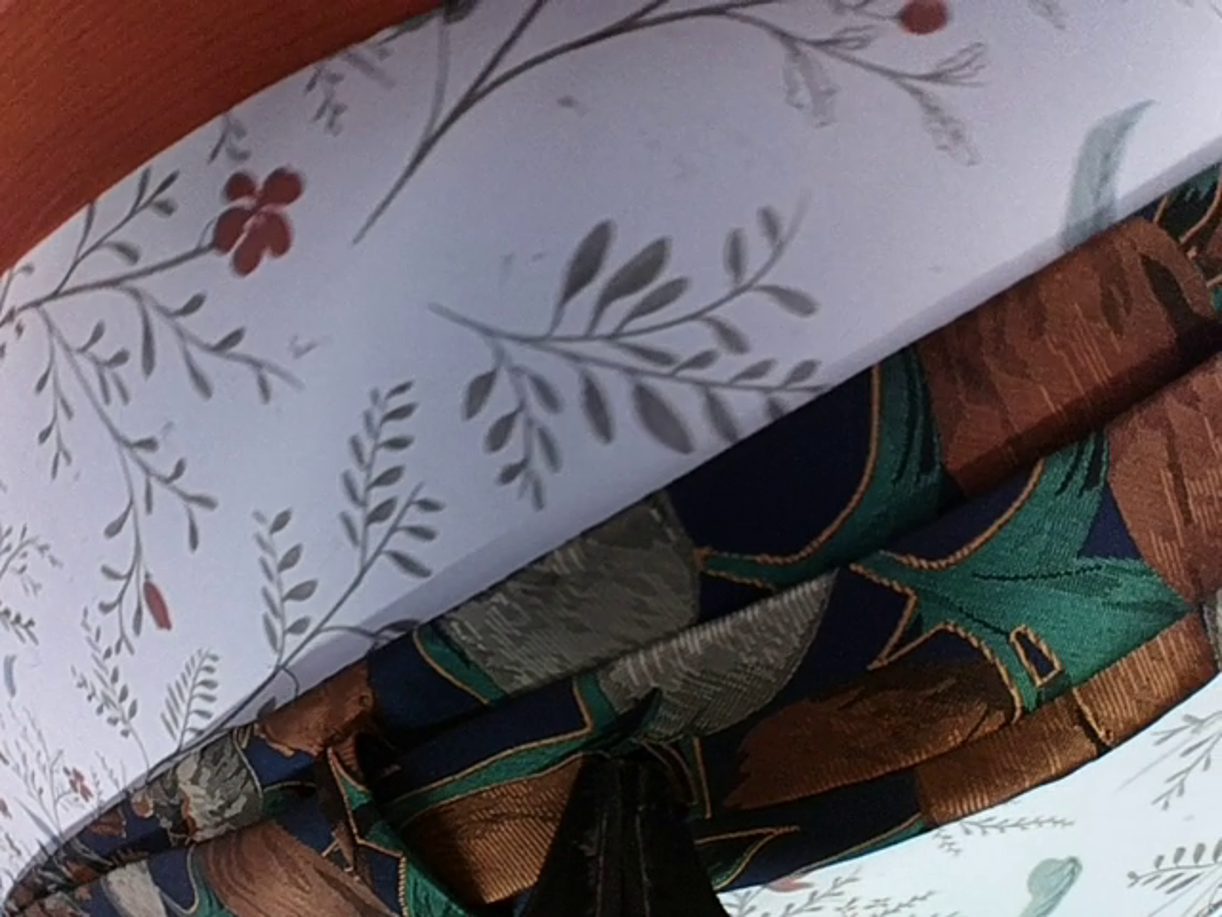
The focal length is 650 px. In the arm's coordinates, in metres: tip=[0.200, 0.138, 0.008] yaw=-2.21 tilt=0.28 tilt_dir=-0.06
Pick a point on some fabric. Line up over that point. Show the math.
Fabric: pixel (957, 568)
Where the gripper would land: (626, 770)
Offset right in the image ≈ 0.046 m
Offset up in the image ≈ 0.039 m
Image right, in the arm's axes = (cos(yaw), sin(yaw)) = (cos(-2.21), sin(-2.21)) = (-0.597, -0.803)
Image up, in the arm's axes = (-sin(yaw), cos(yaw)) = (0.803, -0.597)
Move = offset right · image right + offset up · image up = 0.046 · (-0.597, -0.803) + 0.039 · (0.803, -0.597) = (0.004, -0.060) m
New position = tip + move = (0.200, 0.138) + (0.004, -0.060) = (0.204, 0.078) m
Length of the move = √(0.004² + (-0.060)²) = 0.060 m
Lined up already (within 0.02 m)? 0.060 ≥ 0.02, so no
